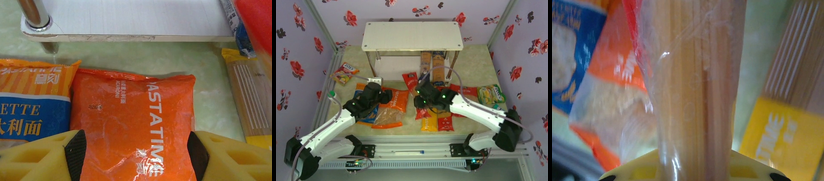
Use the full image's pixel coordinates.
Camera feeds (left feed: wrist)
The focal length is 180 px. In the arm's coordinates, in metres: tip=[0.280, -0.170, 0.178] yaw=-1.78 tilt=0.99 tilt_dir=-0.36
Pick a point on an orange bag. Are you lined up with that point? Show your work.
Orange bag: pixel (131, 114)
Spot straight below the gripper: (115, 143)
Offset right in the image ≈ 0.017 m
Offset up in the image ≈ 0.033 m
Image right, in the arm's axes = (cos(yaw), sin(yaw)) = (cos(-1.78), sin(-1.78)) = (-0.208, -0.978)
Image up, in the arm's axes = (-sin(yaw), cos(yaw)) = (0.978, -0.208)
Move = offset right × image right + offset up × image up = 0.017 × (-0.208, -0.978) + 0.033 × (0.978, -0.208) = (0.029, -0.023) m
New position = tip + move = (0.280, -0.170) + (0.029, -0.023) = (0.309, -0.193) m
Length of the move = √(0.029² + (-0.023)²) = 0.037 m
Lined up (within 0.02 m)? 0.037 ≥ 0.02, so no
